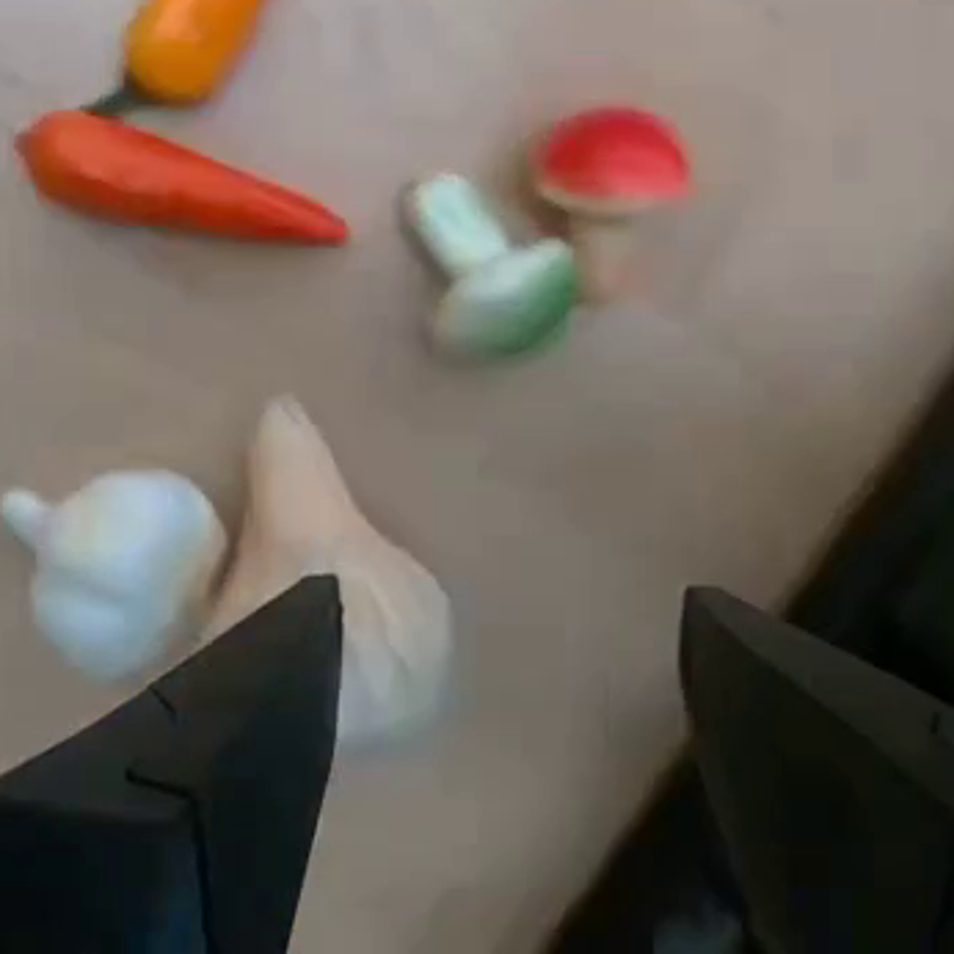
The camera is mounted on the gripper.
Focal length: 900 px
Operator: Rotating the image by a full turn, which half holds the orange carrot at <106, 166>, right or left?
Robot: left
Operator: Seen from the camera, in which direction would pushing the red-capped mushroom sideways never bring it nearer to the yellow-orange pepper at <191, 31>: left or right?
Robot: right
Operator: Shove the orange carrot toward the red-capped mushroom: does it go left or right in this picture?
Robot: right
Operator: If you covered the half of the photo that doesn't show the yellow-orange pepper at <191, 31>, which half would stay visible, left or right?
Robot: left
